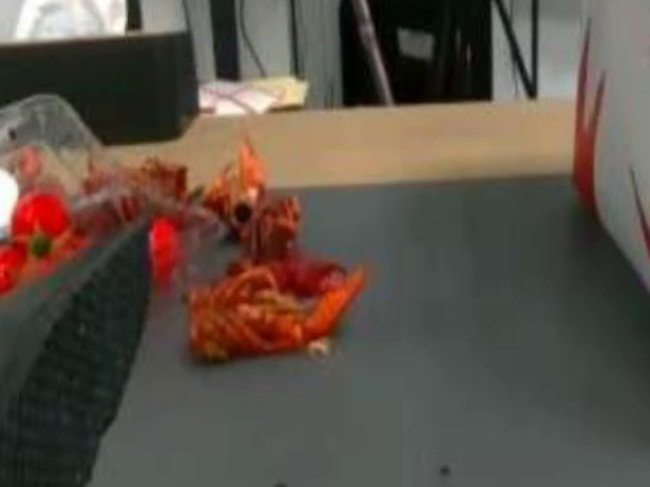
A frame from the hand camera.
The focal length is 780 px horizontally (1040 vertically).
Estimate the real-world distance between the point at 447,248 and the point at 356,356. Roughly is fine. About 12 centimetres, straight-line.
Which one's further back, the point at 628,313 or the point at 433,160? That's the point at 433,160.
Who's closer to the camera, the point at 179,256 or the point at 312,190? The point at 179,256 sits closer.
